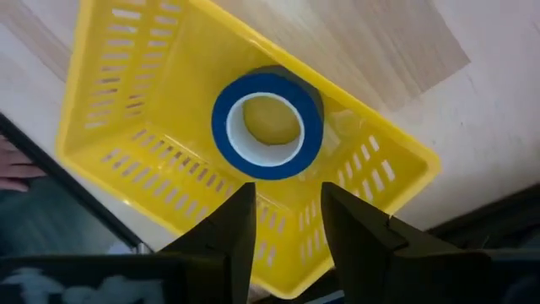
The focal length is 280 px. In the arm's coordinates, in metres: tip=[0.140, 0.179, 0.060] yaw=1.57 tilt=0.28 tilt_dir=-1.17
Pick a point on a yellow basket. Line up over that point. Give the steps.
Yellow basket: at (164, 51)
Spot straight below the gripper: (311, 146)
Error right in the picture ≈ -0.091 m
Error up in the picture ≈ 0.046 m
Picture right, in the arm's axes = (cos(yaw), sin(yaw)) = (cos(1.57), sin(1.57)) = (0.001, 1.000)
Picture up, in the arm's axes = (-sin(yaw), cos(yaw)) = (-1.000, 0.001)
Move = error right × picture right + error up × picture up = -0.091 × (0.001, 1.000) + 0.046 × (-1.000, 0.001) = (-0.046, -0.091) m
Target = tip + move = (0.140, 0.179) + (-0.046, -0.091) = (0.094, 0.088) m
Distance to move = √((-0.046)² + (-0.091)²) = 0.102 m
Lined up already (within 0.02 m)? 0.102 ≥ 0.02, so no
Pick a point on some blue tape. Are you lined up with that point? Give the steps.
Blue tape: at (267, 81)
Spot straight below the gripper: (311, 146)
Error right in the picture ≈ -0.024 m
Error up in the picture ≈ 0.034 m
Picture right, in the arm's axes = (cos(yaw), sin(yaw)) = (cos(1.57), sin(1.57)) = (0.001, 1.000)
Picture up, in the arm's axes = (-sin(yaw), cos(yaw)) = (-1.000, 0.001)
Move = error right × picture right + error up × picture up = -0.024 × (0.001, 1.000) + 0.034 × (-1.000, 0.001) = (-0.034, -0.024) m
Target = tip + move = (0.140, 0.179) + (-0.034, -0.024) = (0.106, 0.155) m
Distance to move = √((-0.034)² + (-0.024)²) = 0.042 m
Lined up (within 0.02 m)? 0.042 ≥ 0.02, so no
